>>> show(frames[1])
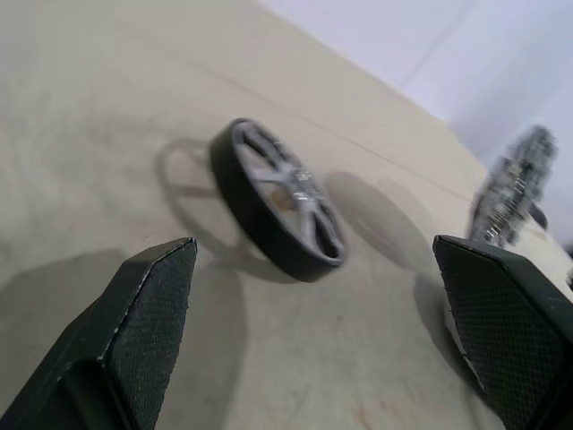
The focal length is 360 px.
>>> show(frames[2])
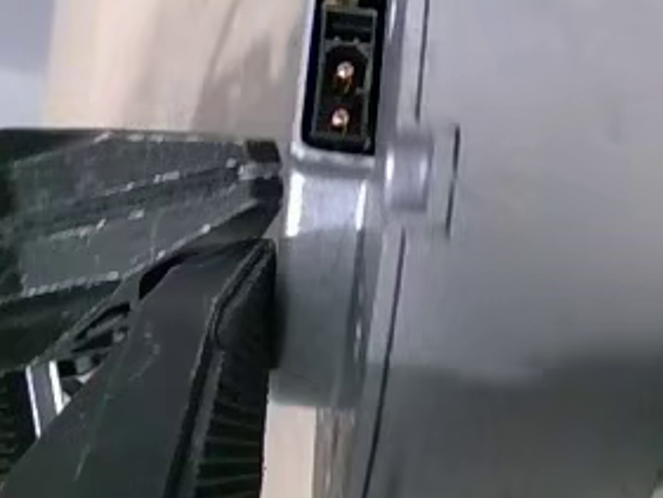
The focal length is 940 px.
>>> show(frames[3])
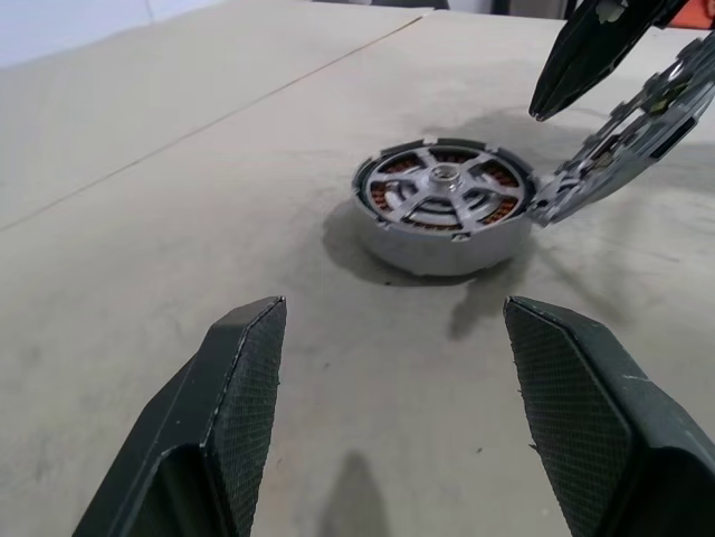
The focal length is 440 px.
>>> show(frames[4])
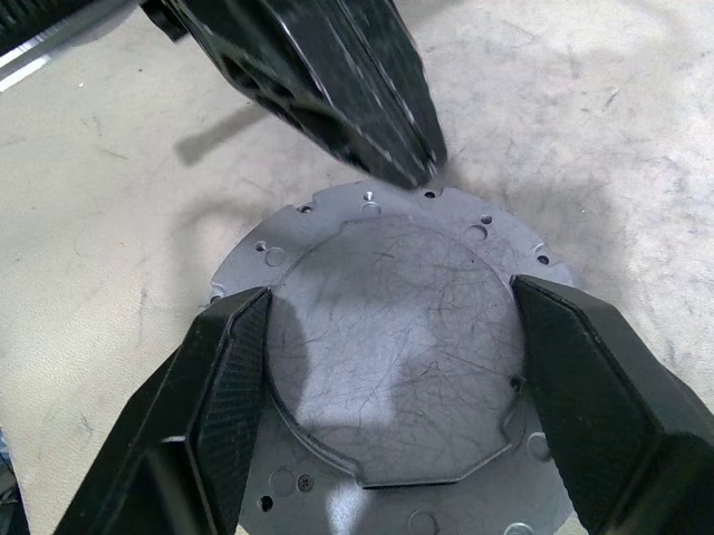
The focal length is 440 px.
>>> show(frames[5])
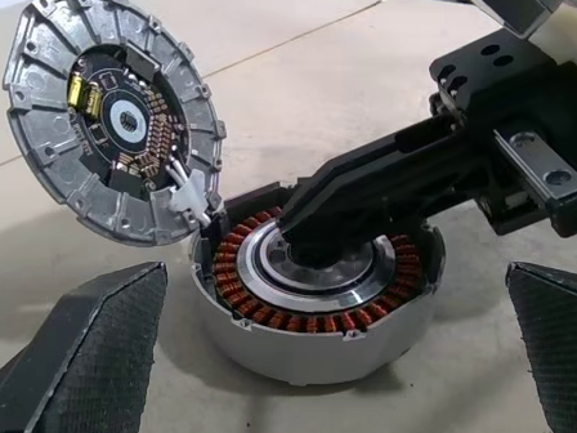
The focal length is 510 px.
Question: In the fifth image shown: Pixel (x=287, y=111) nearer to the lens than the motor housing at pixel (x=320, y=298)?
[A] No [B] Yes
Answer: A

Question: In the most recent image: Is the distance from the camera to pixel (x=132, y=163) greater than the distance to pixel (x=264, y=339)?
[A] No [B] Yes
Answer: B

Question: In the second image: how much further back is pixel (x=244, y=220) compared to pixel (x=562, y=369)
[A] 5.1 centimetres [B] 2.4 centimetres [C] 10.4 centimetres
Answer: B

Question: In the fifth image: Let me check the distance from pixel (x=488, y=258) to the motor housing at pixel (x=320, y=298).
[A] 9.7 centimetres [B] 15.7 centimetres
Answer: A

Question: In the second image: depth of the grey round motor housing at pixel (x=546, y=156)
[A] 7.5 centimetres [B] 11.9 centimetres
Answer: A

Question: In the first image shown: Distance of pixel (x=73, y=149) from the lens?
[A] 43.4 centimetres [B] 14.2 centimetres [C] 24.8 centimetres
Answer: B

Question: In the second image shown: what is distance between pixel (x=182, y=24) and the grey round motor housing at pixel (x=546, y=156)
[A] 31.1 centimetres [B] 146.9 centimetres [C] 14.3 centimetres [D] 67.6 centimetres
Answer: A

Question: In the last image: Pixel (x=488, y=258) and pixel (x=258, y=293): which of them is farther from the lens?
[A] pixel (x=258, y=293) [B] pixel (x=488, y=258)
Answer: B

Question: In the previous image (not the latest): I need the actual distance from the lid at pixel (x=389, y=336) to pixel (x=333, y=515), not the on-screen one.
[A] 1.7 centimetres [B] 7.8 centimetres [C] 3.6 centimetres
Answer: C

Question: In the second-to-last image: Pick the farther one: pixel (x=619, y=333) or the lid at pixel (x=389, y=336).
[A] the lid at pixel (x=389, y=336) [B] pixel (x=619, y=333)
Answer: A

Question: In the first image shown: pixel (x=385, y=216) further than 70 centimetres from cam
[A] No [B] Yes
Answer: A

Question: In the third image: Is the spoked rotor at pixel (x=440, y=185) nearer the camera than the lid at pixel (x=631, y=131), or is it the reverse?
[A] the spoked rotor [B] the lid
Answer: B

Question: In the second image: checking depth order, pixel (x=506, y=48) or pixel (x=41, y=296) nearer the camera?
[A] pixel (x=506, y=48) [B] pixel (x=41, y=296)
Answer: A

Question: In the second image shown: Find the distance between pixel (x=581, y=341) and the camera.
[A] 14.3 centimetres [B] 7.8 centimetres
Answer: B

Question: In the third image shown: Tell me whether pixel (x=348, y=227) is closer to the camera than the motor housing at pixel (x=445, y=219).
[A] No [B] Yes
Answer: A

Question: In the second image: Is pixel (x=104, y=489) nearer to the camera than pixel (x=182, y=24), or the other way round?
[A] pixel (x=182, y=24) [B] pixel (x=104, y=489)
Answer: B

